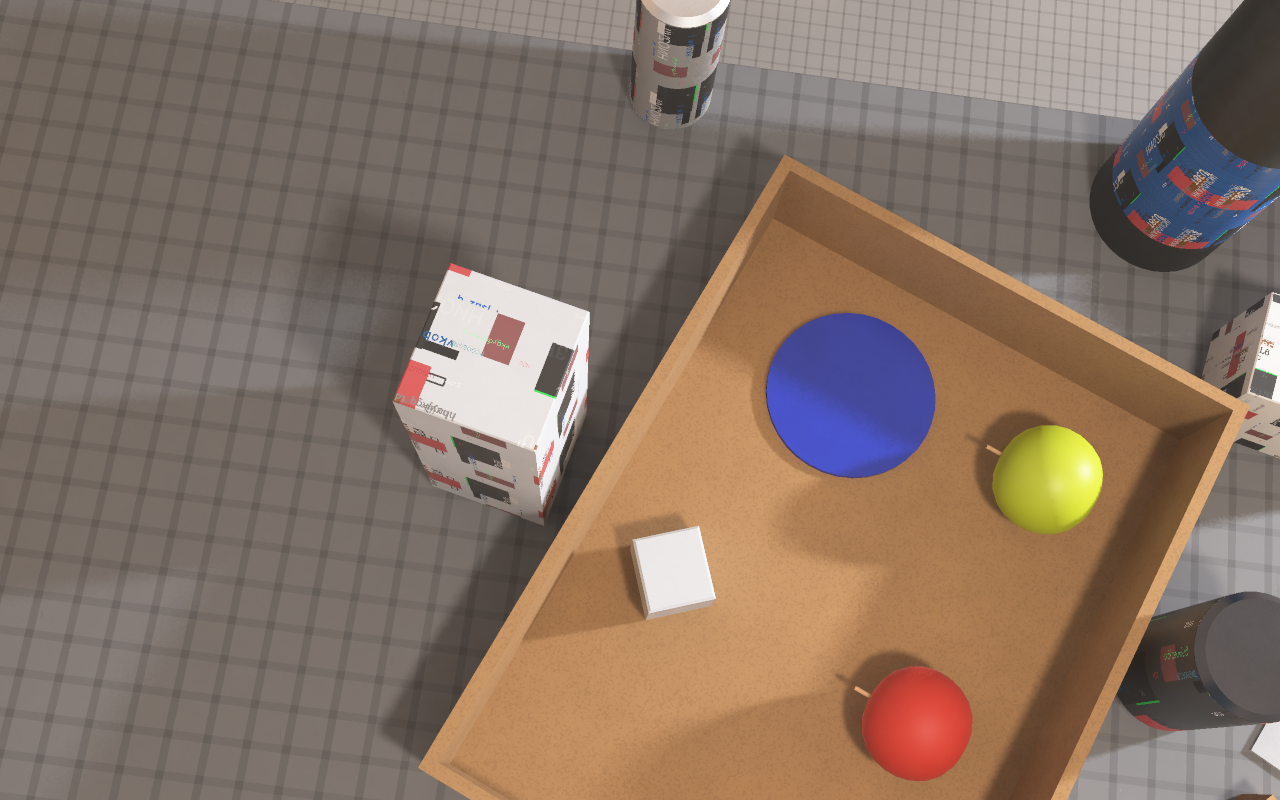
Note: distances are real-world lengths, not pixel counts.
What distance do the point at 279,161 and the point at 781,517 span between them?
38.5 cm

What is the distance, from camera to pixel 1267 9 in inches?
26.45

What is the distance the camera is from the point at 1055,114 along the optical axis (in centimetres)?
91.5

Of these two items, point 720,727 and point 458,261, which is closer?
point 720,727

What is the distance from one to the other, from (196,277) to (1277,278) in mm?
681

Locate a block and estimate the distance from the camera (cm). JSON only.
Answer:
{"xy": [672, 572], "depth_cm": 78.4}

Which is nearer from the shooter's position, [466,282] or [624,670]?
[466,282]

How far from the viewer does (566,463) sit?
0.828 m

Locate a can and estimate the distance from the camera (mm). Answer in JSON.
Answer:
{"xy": [1208, 666], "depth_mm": 701}

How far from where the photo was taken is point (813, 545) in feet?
2.721

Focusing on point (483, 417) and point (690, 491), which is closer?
point (483, 417)

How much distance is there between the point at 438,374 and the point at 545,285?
229 millimetres

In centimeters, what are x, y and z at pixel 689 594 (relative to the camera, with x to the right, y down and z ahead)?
(2.8, 10.9, 78.1)

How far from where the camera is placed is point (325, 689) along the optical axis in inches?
31.40

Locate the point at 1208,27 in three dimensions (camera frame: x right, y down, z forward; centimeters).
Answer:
(74.2, -48.6, 182.3)

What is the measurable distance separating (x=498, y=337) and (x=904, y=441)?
300mm

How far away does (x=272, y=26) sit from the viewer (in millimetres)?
907

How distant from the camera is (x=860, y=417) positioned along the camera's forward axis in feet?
2.780

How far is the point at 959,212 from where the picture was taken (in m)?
0.894
